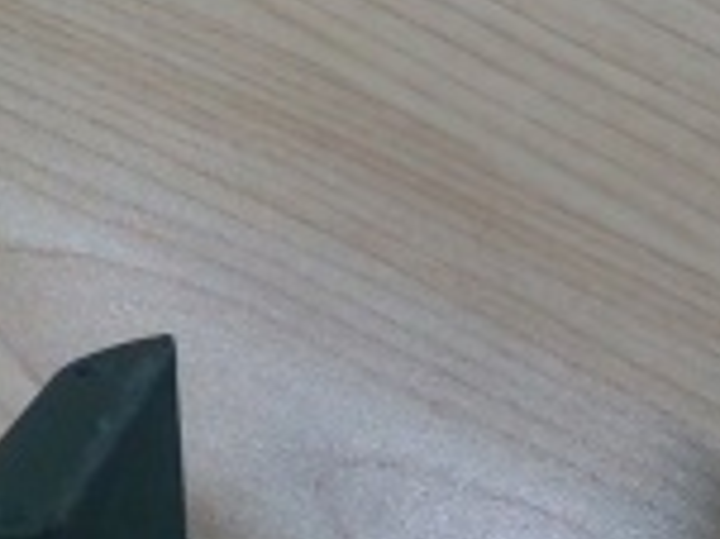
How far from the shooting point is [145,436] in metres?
0.082

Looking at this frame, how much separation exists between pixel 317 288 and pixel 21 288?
35mm

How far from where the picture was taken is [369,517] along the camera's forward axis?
10.7 cm

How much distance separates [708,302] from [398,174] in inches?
1.62

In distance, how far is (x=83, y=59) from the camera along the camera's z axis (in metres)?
0.146

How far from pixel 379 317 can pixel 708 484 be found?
4.1 cm

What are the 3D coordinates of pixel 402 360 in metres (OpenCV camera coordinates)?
(0.005, 0.010, 0.118)

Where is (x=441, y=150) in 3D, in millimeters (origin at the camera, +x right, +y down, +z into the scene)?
(11, -15, 135)

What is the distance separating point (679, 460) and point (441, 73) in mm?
62

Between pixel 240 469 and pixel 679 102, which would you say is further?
pixel 679 102

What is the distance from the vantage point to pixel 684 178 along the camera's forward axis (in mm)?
131

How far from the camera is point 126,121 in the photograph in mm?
139

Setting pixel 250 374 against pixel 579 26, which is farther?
pixel 579 26

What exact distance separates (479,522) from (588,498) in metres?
0.012

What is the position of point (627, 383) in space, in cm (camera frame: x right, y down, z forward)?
(3.0, 1.3, 11.5)

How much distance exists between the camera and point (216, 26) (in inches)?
5.85

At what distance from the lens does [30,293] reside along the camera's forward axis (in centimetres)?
12.4

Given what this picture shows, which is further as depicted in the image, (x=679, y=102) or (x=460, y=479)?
(x=679, y=102)

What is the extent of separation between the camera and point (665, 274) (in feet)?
0.404

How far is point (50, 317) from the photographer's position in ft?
0.399

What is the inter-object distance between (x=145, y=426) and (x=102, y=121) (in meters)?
0.067
